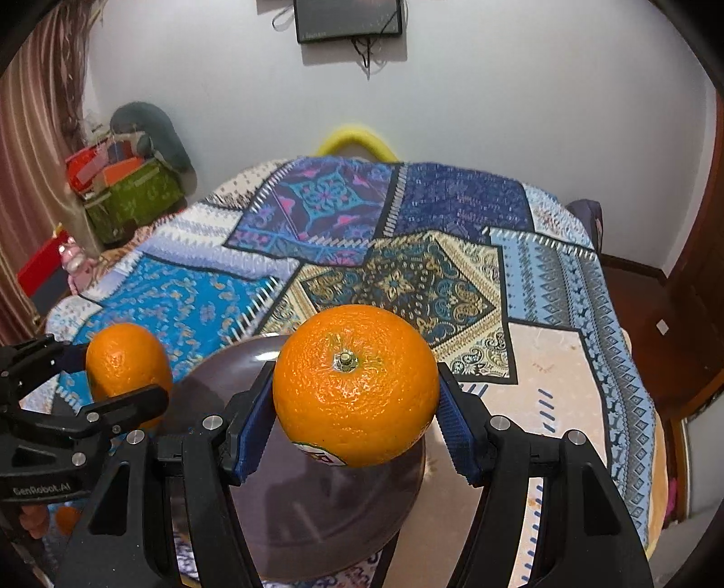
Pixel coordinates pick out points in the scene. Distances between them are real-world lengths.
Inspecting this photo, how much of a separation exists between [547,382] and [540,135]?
115.2 cm

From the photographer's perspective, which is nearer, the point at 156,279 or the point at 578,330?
the point at 578,330

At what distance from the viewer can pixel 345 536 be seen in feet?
0.38

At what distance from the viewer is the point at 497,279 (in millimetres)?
281

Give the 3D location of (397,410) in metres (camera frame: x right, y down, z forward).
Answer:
(0.013, 0.034, 0.080)

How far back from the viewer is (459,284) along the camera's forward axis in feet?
0.92

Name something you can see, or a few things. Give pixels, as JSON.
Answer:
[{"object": "wall screen", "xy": [348, 17]}]

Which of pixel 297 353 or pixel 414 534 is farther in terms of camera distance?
pixel 414 534

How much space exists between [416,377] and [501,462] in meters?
0.04

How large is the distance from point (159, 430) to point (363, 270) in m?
0.26

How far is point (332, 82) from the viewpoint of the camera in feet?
2.83

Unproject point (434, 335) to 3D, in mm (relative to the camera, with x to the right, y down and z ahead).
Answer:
(73, 33, 246)

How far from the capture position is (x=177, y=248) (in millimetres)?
351

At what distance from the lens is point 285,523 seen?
0.12 meters

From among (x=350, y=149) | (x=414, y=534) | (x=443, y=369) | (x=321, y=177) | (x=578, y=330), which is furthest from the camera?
(x=350, y=149)

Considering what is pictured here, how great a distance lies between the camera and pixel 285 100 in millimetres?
935

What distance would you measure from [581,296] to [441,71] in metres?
0.99

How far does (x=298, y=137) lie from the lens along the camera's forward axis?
3.474ft
